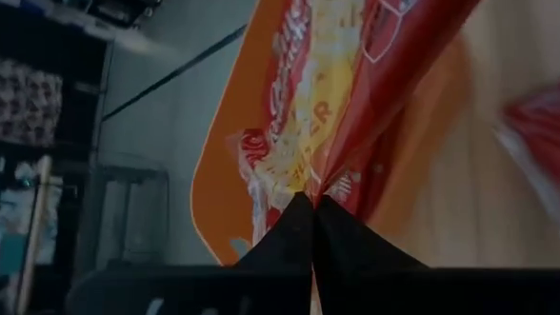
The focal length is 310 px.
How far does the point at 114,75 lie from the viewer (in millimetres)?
4116

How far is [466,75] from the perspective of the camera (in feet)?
0.83

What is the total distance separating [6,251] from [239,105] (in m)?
2.61

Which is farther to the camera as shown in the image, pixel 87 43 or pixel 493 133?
pixel 87 43

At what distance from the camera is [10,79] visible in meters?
3.48

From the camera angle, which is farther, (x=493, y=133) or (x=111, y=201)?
(x=111, y=201)

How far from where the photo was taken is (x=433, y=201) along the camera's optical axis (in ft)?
0.85

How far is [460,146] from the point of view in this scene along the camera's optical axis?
0.25 m

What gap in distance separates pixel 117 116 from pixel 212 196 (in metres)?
3.94

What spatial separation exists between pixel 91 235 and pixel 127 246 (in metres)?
0.33

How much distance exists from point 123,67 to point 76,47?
22.32 inches

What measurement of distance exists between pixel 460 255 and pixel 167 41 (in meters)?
3.21

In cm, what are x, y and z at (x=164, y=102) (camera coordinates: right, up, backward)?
(-104.9, 50.2, -281.4)

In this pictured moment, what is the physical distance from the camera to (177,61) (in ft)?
8.96

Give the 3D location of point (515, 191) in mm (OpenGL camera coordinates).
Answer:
(171, -25, -218)

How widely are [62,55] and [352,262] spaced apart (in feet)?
15.31

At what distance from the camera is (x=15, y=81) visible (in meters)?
3.50

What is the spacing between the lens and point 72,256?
7.984ft

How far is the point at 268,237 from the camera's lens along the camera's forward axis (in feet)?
0.23

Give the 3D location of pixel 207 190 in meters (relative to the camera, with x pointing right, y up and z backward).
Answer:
(-0.076, -0.035, -0.326)

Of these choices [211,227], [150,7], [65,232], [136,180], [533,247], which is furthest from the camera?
[150,7]

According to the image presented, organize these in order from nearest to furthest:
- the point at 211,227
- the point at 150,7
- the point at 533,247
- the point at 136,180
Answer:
1. the point at 533,247
2. the point at 211,227
3. the point at 136,180
4. the point at 150,7

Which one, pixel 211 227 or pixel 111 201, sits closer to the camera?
pixel 211 227
